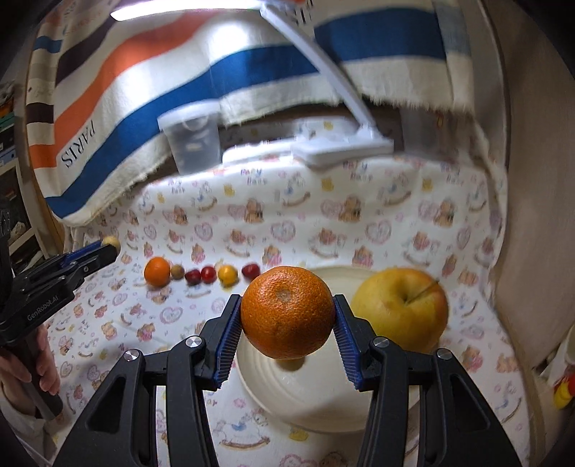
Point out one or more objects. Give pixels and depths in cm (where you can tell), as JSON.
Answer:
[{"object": "small brown fruit", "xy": [177, 271], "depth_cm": 31.8}, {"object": "small yellow fruit", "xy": [227, 274], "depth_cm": 29.3}, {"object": "beige wall", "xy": [536, 216]}, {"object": "yellow apple", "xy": [401, 309], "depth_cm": 14.0}, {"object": "cream plate", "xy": [306, 395], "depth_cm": 15.6}]

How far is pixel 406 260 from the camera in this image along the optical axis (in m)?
0.265

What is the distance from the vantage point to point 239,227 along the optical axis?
322 millimetres

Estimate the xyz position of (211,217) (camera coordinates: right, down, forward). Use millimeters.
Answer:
(-118, -38, 323)

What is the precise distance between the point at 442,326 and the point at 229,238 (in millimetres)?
301

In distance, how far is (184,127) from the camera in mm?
263

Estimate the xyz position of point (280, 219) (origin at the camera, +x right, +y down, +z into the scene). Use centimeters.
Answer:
(-1.0, -3.1, 30.2)

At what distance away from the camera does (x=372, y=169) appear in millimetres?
242

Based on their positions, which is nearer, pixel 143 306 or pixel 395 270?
pixel 395 270

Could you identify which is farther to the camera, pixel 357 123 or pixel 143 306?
pixel 357 123

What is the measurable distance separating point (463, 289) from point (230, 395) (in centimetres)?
33.9

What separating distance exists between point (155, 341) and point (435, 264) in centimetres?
37.1

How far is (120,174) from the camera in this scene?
0.285 metres

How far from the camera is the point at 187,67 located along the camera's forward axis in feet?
0.869

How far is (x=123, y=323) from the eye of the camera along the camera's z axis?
240 millimetres

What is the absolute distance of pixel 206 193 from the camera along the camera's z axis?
29.9 centimetres

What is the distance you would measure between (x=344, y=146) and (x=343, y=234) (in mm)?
118

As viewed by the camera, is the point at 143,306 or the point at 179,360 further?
the point at 143,306
